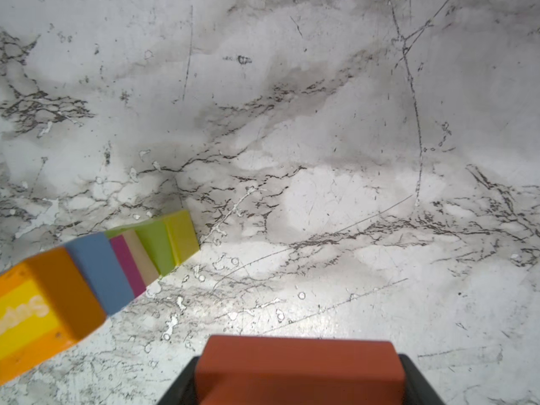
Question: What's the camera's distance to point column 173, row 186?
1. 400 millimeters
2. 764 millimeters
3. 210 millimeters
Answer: 3

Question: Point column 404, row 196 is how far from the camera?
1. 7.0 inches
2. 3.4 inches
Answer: 1

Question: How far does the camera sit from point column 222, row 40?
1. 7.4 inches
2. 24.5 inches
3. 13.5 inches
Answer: 1

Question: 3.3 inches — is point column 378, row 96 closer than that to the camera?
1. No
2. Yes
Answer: 1

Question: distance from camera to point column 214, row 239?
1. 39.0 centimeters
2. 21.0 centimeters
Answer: 2

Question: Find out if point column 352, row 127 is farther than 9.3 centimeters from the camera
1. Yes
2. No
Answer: 1

